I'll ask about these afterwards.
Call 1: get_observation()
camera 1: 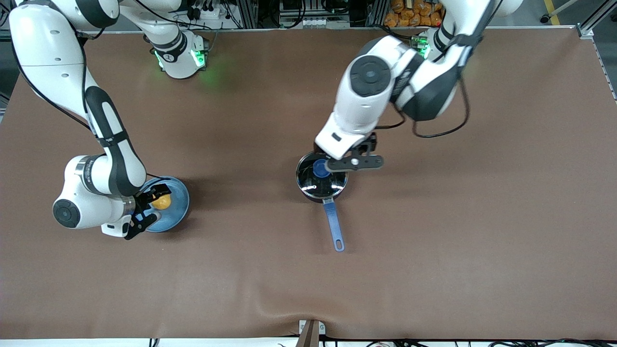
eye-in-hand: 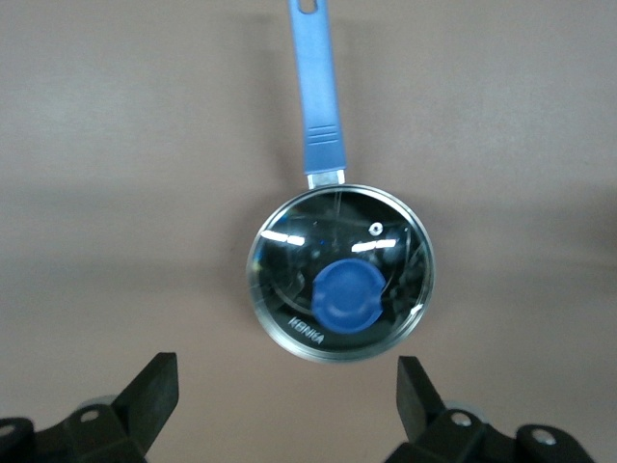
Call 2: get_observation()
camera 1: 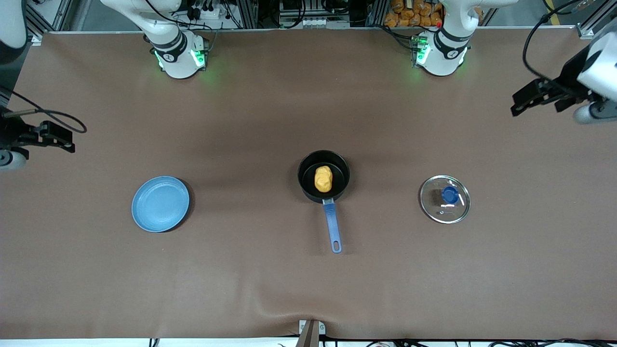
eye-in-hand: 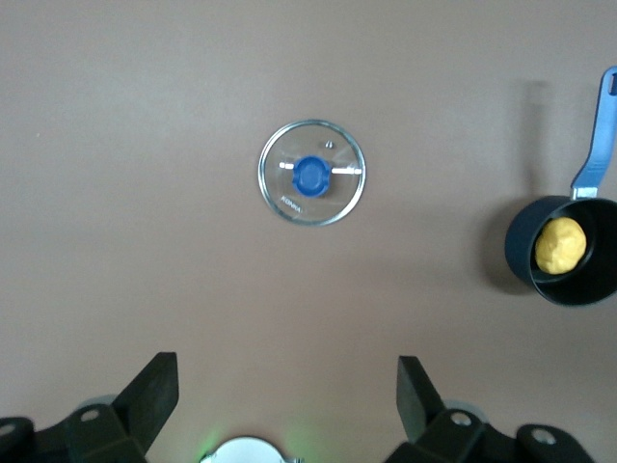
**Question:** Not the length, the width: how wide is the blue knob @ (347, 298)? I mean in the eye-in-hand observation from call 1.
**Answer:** Roughly 54 mm

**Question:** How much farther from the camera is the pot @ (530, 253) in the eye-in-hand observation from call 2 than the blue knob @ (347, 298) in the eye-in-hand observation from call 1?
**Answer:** 269 mm

